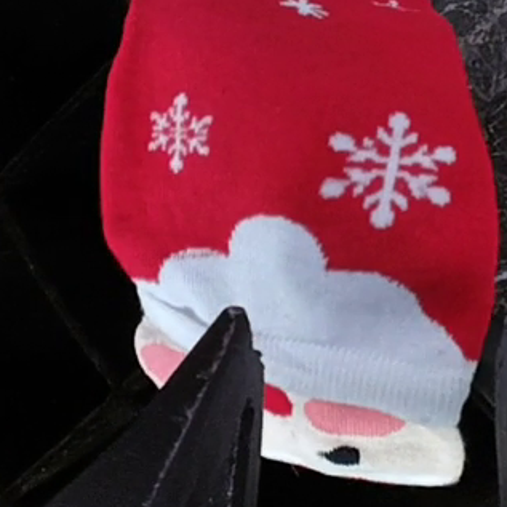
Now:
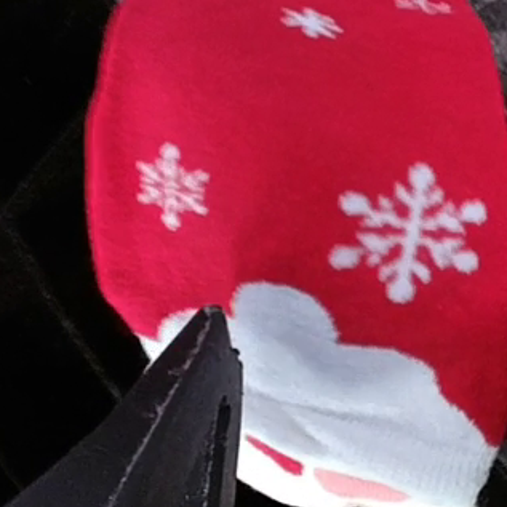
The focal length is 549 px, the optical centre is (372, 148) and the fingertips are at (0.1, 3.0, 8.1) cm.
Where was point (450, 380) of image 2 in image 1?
[430, 302]
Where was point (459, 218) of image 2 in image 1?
[432, 157]
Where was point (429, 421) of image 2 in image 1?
[413, 342]
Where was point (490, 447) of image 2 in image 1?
[469, 361]
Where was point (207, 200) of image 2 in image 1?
[209, 141]
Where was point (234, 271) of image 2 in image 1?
[231, 207]
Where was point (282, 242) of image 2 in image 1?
[277, 177]
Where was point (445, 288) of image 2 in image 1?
[421, 217]
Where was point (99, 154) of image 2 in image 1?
[116, 103]
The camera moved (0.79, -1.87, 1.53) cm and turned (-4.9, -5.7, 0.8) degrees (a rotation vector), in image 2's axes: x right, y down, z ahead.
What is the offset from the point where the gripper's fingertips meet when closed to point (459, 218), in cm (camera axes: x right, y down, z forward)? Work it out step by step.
Same point in image 1: (432, 157)
Lens distortion: small
Without the rotation = (432, 157) rotated by (4.9, 5.7, -0.8) degrees = (488, 108)
Parallax in y = 108 − 218 = -110 px
Pixels from centre = 108 − 148 = -40 px
Depth = (focal length × move down − pixels from centre × move ahead) / parallax = (549 × (-1.87) − (-40) × 1.53) / (-110) = (-1026.63 − (-61.2)) / (-110) = -965.43 / (-110) = 8.8 cm
Right of the camera = (x − centre x) × depth / focal length = (459 − 372) × 8.8 / 549 = 1.4 cm
Down from the camera = (y − centre y) × depth / focal length = (218 − 148) × 8.8 / 549 = 1.1 cm
Offset = (right, down, depth) − fingertips = (1.4, 1.1, 8.8) − (0.1, 3.0, 8.1) = (1.3, -1.9, 0.7) cm
Is that point where the fingertips would close? no
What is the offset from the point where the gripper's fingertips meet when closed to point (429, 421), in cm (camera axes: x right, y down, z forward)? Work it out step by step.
Same point in image 1: (413, 342)
Lens distortion: too large to triangulate
Depth by eye ≈ 8.3 cm
Right of the camera ≈ 0.9 cm
Down from the camera ≈ 4.5 cm
Offset = (right, down, depth) − fingertips = (0.9, 4.5, 8.3) − (0.1, 3.0, 8.1) = (0.8, 1.5, 0.2) cm
Is that point where the fingertips would close? maybe
